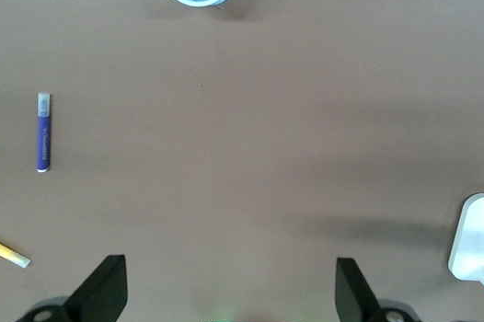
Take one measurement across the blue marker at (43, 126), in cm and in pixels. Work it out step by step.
Actual size ≈ 13.0 cm
Endpoints: (43, 92), (43, 172)
Size in pixels = 172 − 92 = 80 px
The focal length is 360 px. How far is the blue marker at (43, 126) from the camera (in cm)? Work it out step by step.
Distance = focal length × actual size ÷ size in pixels = 360 × 13.0 ÷ 80 = 58.5 cm
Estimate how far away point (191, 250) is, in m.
0.628
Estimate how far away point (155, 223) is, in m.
0.612
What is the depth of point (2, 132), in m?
0.563
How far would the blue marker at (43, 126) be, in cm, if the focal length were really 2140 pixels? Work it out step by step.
Distance = focal length × actual size ÷ size in pixels = 2140 × 13.0 ÷ 80 = 347.8 cm
